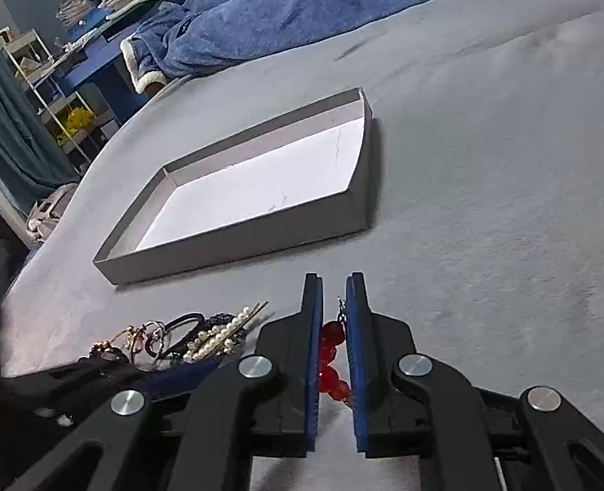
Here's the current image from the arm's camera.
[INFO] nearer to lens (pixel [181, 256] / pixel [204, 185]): Pixel [181, 256].
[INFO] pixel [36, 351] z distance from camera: 401 mm.
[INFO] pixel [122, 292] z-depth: 404 mm.
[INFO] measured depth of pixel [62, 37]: 1890 mm.
